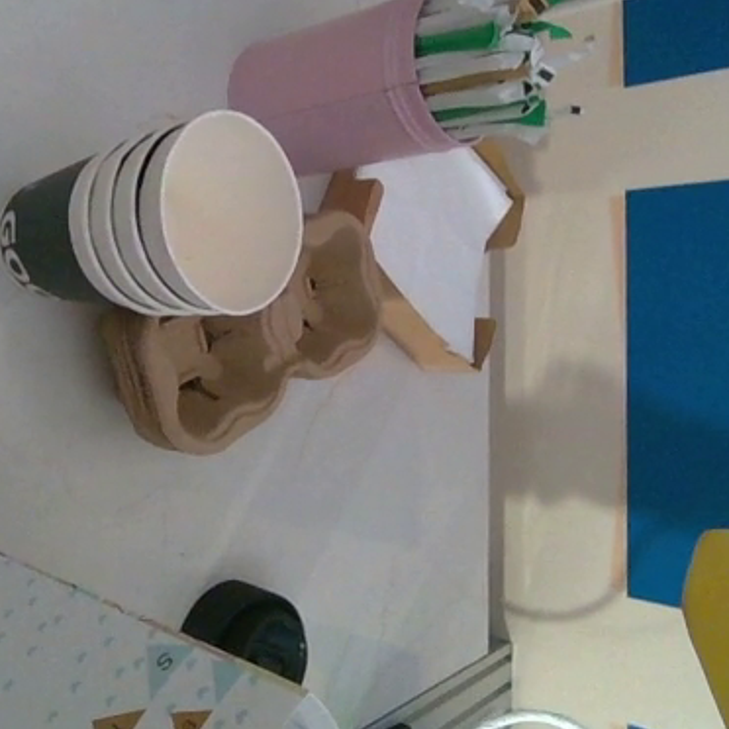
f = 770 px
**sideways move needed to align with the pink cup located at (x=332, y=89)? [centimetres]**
Something like 2.4 cm right.

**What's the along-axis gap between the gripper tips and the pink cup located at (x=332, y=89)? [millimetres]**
Estimated 428 mm.

